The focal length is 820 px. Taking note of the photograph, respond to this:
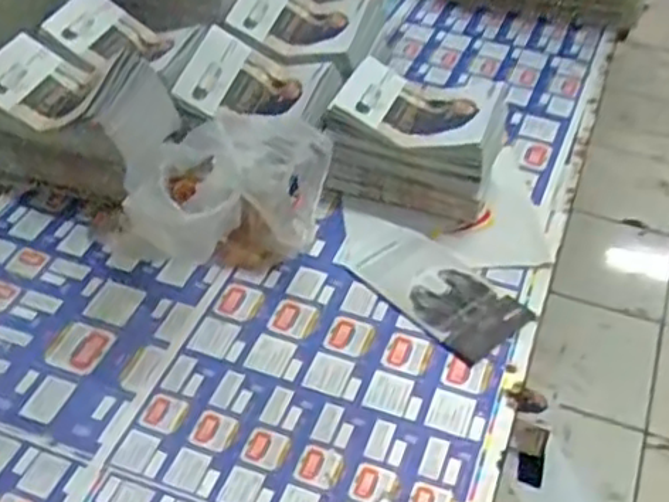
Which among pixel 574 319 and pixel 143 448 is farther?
pixel 574 319

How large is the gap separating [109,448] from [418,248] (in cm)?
37.7

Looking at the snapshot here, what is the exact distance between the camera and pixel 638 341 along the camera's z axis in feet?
5.633

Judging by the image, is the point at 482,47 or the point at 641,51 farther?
the point at 641,51

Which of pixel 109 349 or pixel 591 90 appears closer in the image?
pixel 109 349

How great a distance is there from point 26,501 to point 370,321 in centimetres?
35.0

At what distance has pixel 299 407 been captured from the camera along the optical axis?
29.04 inches

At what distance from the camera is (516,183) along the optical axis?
3.335 ft

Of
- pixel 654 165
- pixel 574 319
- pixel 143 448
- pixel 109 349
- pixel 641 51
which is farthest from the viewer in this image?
pixel 641 51

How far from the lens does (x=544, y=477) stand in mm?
1498

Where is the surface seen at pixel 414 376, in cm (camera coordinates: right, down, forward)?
(7.6, 11.9, 77.3)

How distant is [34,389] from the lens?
0.749 metres

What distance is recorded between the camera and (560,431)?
1.564m

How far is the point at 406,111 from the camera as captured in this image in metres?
0.935

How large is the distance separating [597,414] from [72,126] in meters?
1.165

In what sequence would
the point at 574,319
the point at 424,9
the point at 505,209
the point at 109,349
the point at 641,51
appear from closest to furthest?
the point at 109,349 < the point at 505,209 < the point at 424,9 < the point at 574,319 < the point at 641,51

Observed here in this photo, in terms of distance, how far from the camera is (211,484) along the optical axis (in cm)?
67.3

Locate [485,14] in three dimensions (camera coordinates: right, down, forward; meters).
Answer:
(0.256, -0.400, 1.374)

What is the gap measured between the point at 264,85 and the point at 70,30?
24.2 centimetres

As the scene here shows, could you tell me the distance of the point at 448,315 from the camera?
0.823 m

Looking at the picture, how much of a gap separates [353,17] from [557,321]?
882 millimetres

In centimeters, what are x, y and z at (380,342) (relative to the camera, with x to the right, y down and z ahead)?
(4.5, 9.0, 79.9)

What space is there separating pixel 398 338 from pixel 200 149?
264 mm
